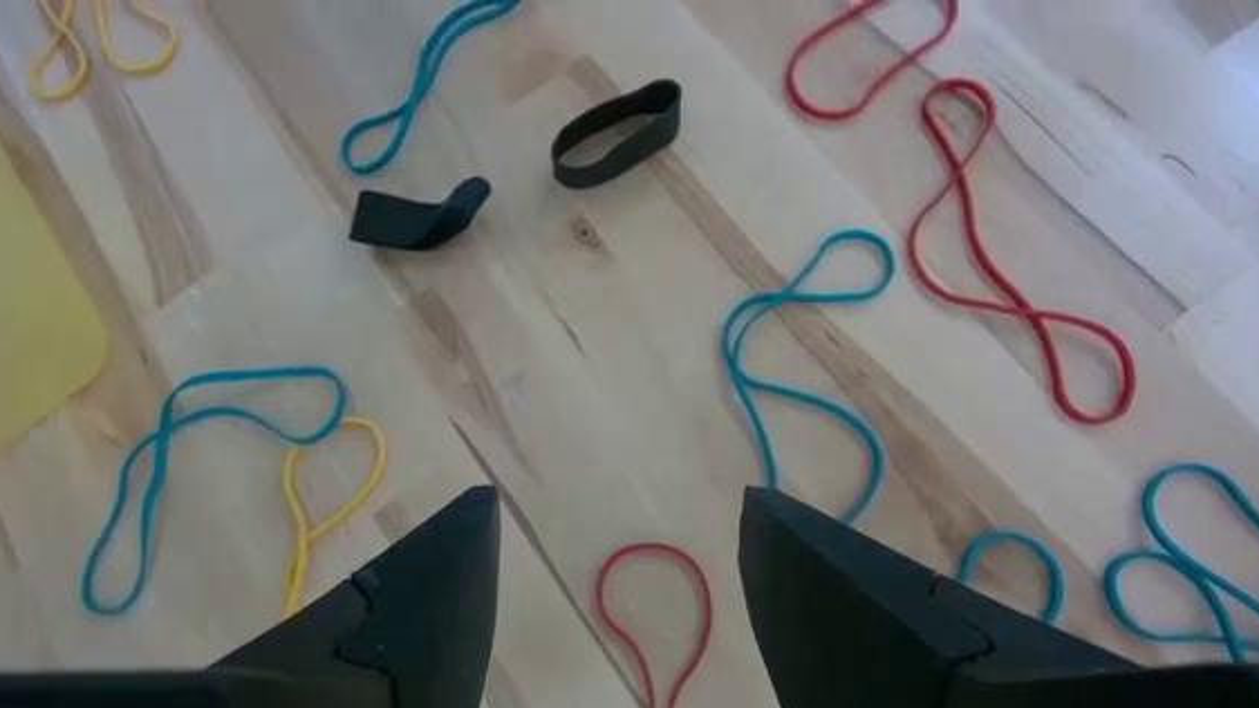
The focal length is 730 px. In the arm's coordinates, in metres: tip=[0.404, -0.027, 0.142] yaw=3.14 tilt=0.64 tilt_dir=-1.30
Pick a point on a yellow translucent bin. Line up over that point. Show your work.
Yellow translucent bin: pixel (16, 346)
Going straight down, the gripper lands at: (678, 565)
Gap right in the image ≈ -0.236 m
Gap up in the image ≈ 0.077 m
Image right, in the arm's axes = (cos(yaw), sin(yaw)) = (cos(3.14), sin(3.14)) = (-1.000, 0.002)
Image up, in the arm's axes = (-sin(yaw), cos(yaw)) = (-0.002, -1.000)
Move = gap right × image right + gap up × image up = -0.236 × (-1.000, 0.002) + 0.077 × (-0.002, -1.000) = (0.236, -0.077) m
Goal = tip + move = (0.404, -0.027) + (0.236, -0.077) = (0.640, -0.104) m
Distance to move = √(0.236² + (-0.077)²) = 0.248 m
Lined up already (within 0.02 m)? 0.248 ≥ 0.02, so no
